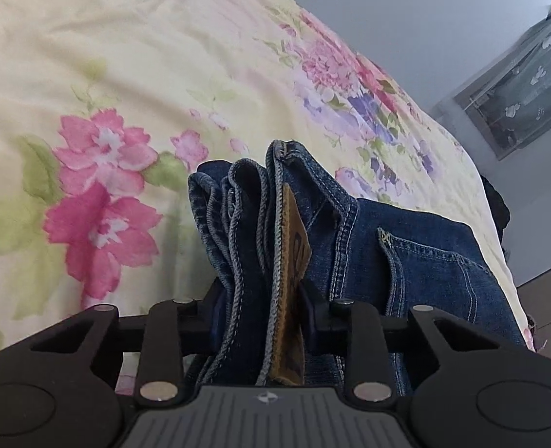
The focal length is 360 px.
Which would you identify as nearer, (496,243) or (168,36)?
(168,36)

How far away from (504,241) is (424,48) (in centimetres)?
204.9

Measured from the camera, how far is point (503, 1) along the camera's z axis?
4.828ft

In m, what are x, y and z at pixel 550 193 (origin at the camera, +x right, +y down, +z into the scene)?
(2.529, -0.225, 2.637)

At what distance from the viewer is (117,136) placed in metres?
0.223

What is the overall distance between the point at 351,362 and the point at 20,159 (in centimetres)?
19.8

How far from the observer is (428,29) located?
167.8 centimetres

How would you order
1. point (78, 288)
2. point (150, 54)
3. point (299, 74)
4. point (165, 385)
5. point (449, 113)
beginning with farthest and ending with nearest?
point (449, 113)
point (299, 74)
point (150, 54)
point (78, 288)
point (165, 385)

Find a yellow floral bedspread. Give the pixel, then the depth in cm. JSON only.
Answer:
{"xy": [20, 44], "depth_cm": 18.8}

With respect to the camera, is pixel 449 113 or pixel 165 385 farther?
pixel 449 113

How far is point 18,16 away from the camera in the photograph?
0.194 metres

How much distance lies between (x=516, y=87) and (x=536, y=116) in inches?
14.23

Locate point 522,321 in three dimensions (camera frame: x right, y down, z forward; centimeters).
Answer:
(53.0, 22.0, 63.3)

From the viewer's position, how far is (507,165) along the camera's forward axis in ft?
8.114

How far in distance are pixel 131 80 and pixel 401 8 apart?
184.6 cm

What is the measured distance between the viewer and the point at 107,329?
0.270 ft

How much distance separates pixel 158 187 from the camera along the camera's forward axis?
0.756 ft

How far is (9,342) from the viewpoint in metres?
0.129

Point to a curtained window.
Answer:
(532, 78)
